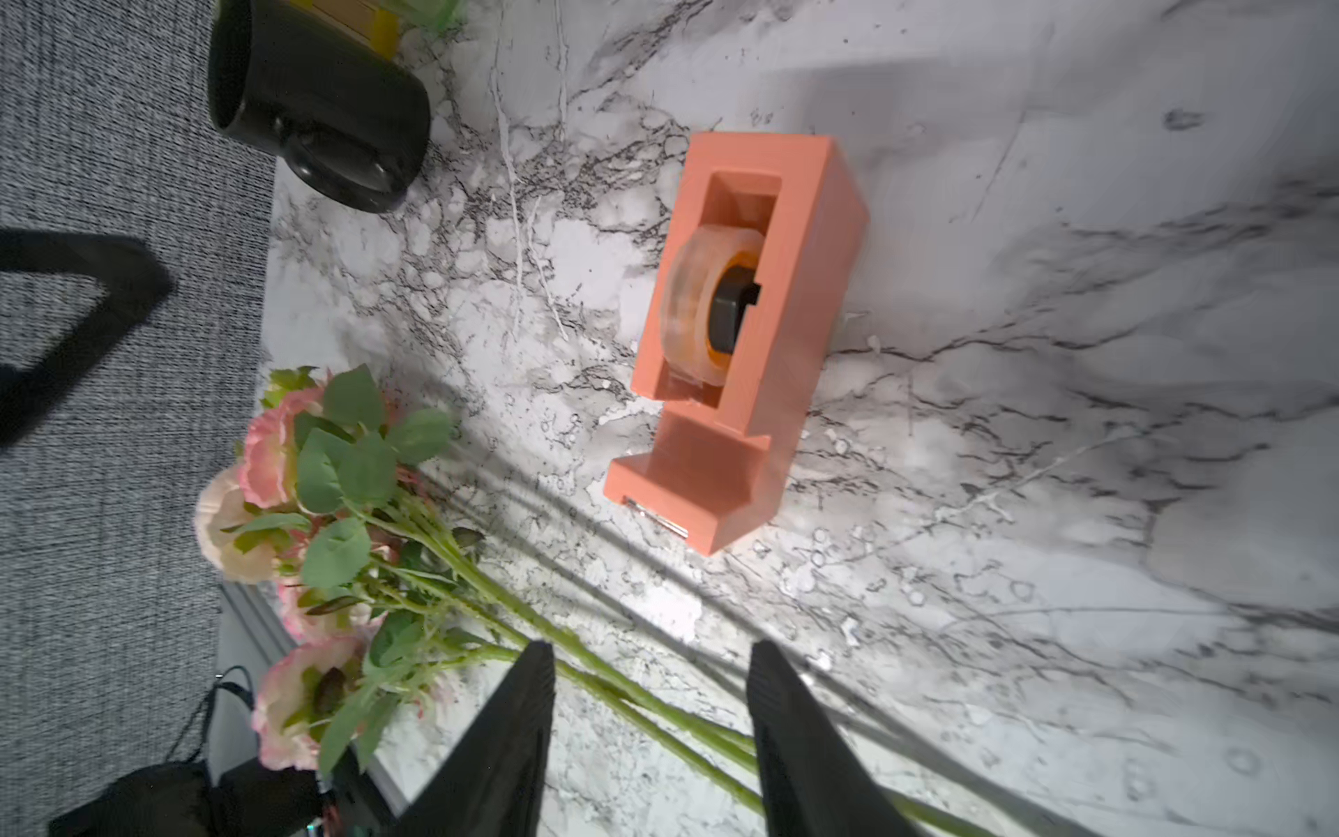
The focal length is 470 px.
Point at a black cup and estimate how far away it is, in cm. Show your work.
Location: (309, 97)
Endpoints: (278, 155), (348, 37)
Apparent size = sqrt((348 - 278)^2 + (155 - 37)^2) = 137 px
Real size ≈ 8.3 cm
Depth = focal length * real size / apparent size = 470 * 8.3 / 137 = 28.5 cm
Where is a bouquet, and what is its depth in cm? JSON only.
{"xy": [346, 451], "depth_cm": 25.6}
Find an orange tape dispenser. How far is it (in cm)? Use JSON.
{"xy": [732, 274], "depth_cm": 13.8}
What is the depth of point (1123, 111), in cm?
13.5
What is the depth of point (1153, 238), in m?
0.131
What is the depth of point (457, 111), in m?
0.315
